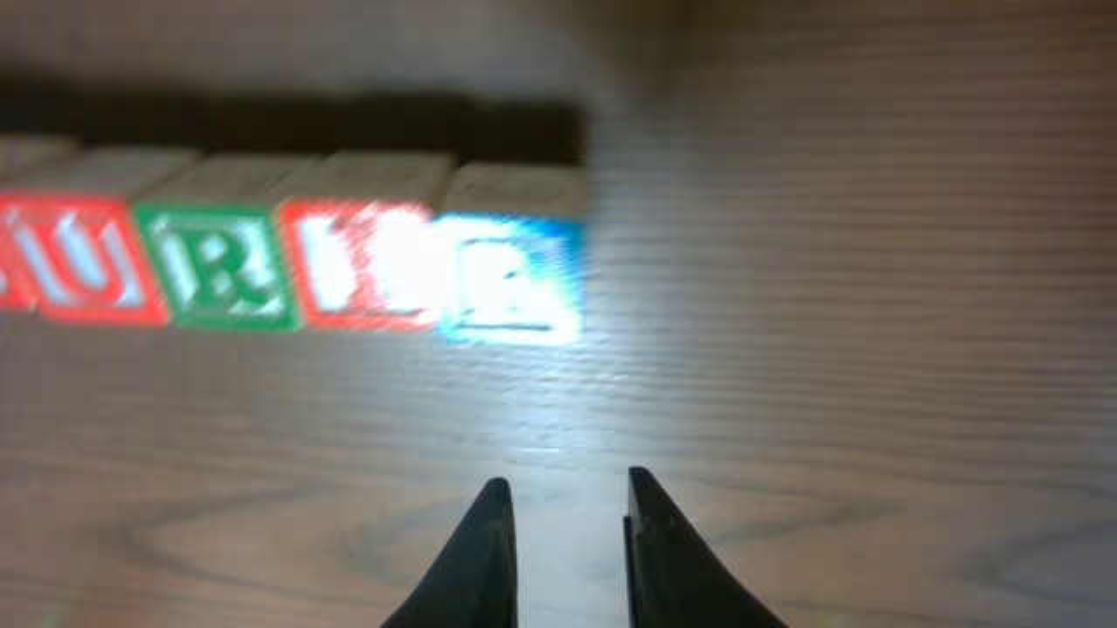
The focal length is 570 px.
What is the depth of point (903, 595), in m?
0.219
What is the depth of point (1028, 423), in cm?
16.9
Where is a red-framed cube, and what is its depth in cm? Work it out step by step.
Pixel: (362, 245)
Opposite edges: (292, 265), (442, 265)
Size in pixels = 442 − 292 = 150 px
Actual size ≈ 3.2 cm
Distance from the camera = focal length × actual size / size in pixels = 570 × 3.2 / 150 = 12.2 cm
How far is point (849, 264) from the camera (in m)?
0.143
